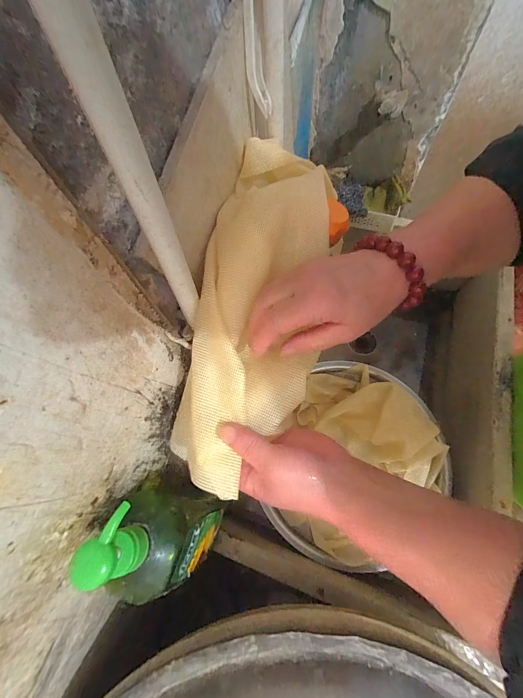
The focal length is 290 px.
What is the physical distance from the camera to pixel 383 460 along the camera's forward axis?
560mm

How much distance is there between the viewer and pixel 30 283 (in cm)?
14.7

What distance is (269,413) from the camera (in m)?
0.260

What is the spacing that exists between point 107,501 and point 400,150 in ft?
2.515

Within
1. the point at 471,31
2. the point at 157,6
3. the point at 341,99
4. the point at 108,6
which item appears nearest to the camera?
the point at 108,6

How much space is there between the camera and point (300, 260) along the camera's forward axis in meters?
0.266

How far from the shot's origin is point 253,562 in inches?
17.17

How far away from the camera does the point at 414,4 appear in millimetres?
418

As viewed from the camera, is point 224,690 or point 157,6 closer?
point 157,6

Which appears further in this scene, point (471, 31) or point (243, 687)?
point (471, 31)

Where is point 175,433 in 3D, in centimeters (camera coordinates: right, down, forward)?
(-10.0, 9.8, 33.5)

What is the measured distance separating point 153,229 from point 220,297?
0.085 metres

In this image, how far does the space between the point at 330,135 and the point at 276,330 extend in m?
0.592

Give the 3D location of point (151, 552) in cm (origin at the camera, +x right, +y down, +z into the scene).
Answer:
(-10.1, 18.6, 26.3)

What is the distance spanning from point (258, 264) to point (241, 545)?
0.428m

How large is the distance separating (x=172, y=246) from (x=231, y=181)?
14.9cm

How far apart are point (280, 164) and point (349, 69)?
37.0 cm

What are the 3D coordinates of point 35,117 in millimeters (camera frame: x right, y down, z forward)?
(-111, -113, 141)

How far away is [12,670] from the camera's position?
0.221 m

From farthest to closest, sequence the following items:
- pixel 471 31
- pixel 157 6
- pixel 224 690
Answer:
pixel 471 31, pixel 224 690, pixel 157 6

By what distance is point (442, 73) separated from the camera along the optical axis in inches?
18.54

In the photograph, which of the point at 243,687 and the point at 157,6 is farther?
the point at 243,687

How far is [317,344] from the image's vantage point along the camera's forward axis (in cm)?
24.0
